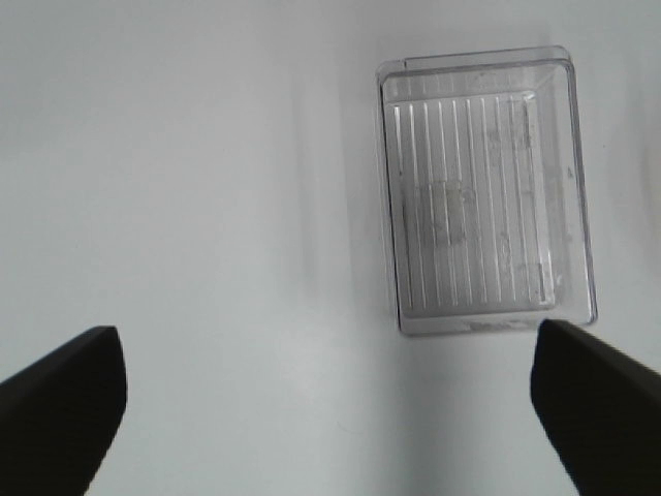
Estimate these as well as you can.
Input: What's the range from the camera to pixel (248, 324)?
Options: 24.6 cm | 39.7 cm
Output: 39.7 cm
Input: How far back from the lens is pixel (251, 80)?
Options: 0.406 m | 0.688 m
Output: 0.406 m
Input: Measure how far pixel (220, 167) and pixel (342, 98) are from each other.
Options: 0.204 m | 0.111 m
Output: 0.111 m
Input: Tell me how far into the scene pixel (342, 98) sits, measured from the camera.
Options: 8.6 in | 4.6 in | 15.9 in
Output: 15.9 in
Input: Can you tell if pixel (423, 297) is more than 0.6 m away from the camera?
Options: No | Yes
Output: No
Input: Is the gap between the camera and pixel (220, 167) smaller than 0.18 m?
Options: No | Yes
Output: No
